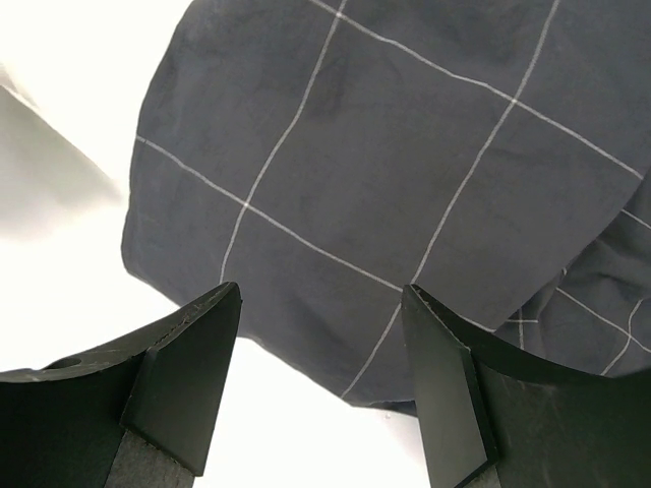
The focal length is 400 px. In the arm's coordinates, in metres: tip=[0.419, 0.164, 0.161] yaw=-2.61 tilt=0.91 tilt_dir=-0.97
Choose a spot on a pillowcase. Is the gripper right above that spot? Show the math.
Pillowcase: at (408, 153)
Spot straight below the gripper: (332, 283)
Error right in the picture ≈ 0.036 m
Error up in the picture ≈ 0.061 m
Picture right, in the arm's axes = (cos(yaw), sin(yaw)) = (cos(-2.61), sin(-2.61)) = (-0.862, -0.507)
Picture up, in the arm's axes = (-sin(yaw), cos(yaw)) = (0.507, -0.862)
Move = error right · picture right + error up · picture up = 0.036 · (-0.862, -0.507) + 0.061 · (0.507, -0.862) = (0.000, -0.071) m
Target = tip + move = (0.419, 0.164) + (0.000, -0.071) = (0.419, 0.093) m
Distance to move = √(0.000² + (-0.071)²) = 0.071 m
Lined up (within 0.02 m)? 0.071 ≥ 0.02, so no
